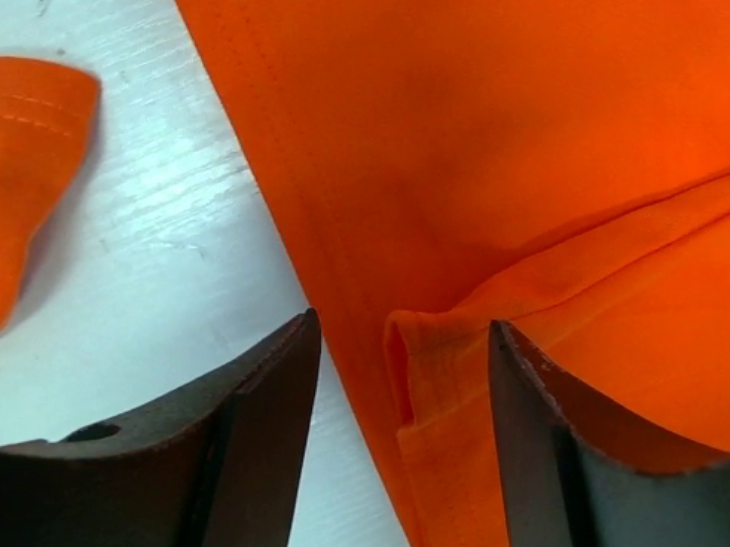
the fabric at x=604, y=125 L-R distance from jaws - Right 62 mm.
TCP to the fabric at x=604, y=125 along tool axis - 72 mm.
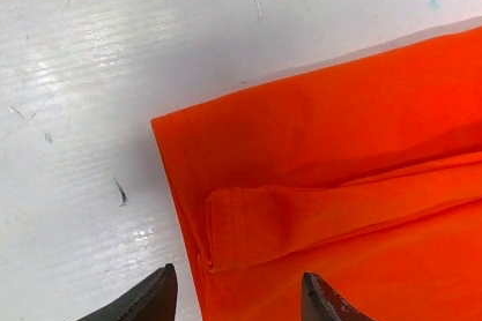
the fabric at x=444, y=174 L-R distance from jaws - Right 101 mm.
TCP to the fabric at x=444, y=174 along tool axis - 88 mm.
